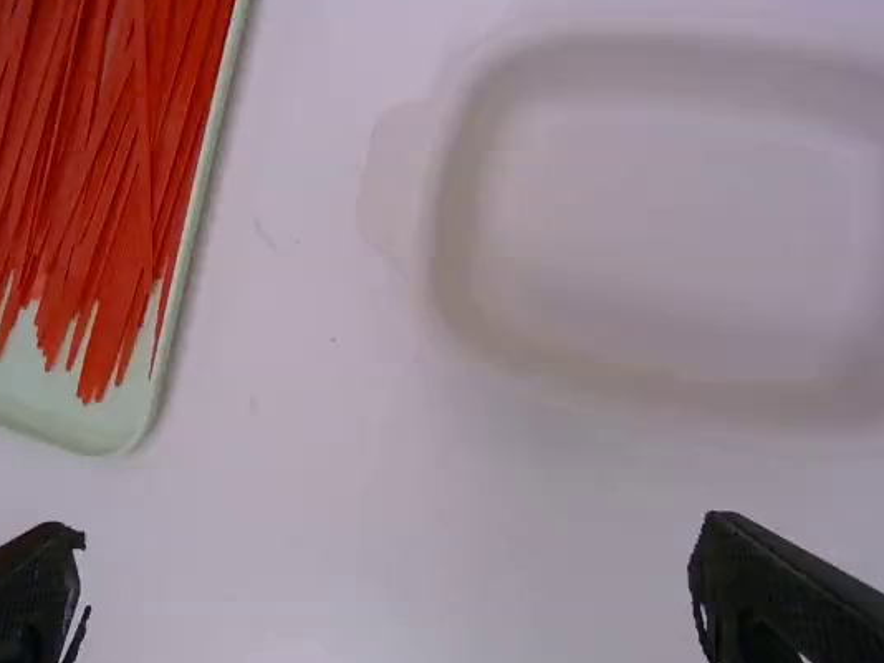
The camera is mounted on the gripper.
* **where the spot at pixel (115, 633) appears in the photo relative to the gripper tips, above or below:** below
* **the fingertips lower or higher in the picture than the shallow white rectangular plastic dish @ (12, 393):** lower
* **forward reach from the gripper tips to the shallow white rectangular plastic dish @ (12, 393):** 8.6 in
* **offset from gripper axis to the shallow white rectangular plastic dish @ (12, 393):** 7.8 in to the left / 4.4 in down
